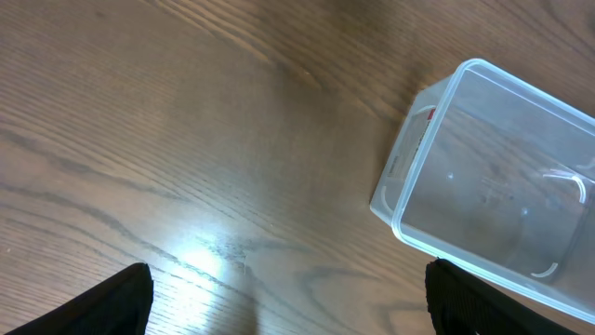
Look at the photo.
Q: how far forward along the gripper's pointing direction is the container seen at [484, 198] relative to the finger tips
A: 26.2 centimetres forward.
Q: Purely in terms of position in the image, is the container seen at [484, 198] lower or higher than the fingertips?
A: The container seen at [484, 198] is higher in the image.
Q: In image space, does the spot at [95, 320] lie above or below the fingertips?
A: In the picture, the spot at [95, 320] is below the fingertips.
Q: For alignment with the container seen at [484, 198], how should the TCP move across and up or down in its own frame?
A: You'd move 24.1 centimetres to the right and 13.5 centimetres down.
